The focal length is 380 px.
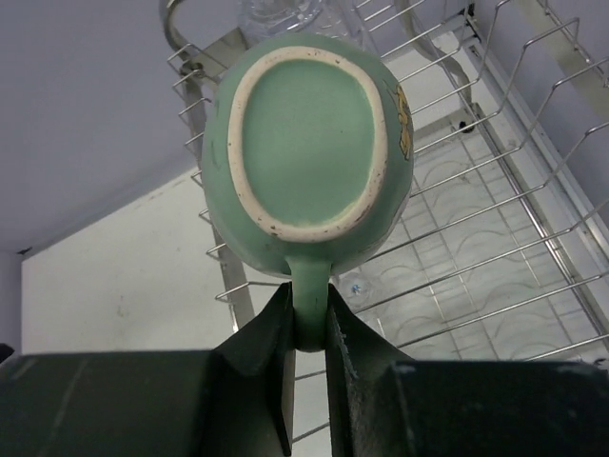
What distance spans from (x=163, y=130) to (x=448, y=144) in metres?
0.521

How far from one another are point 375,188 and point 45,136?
759 millimetres

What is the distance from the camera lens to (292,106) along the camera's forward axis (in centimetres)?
9.8

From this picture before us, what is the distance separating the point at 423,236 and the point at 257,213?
46.3 centimetres

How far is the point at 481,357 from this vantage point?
465mm

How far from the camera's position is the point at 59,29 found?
50.4 cm

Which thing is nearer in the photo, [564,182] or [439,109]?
[564,182]

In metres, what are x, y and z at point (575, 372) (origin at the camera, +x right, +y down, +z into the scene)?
(0.023, 0.012, 0.033)

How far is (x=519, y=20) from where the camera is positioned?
0.528 meters

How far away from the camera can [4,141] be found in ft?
2.100

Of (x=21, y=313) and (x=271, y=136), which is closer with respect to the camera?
(x=271, y=136)

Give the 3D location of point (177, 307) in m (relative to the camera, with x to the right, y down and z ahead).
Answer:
(-0.258, 0.141, 0.714)

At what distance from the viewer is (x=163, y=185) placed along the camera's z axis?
2.667ft

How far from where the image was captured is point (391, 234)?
549 mm

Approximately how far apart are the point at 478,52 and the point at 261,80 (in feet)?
2.168

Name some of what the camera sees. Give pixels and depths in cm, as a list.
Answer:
- mint-green mug [309,133]: 9.8 cm

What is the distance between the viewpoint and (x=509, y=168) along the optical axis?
0.512 meters
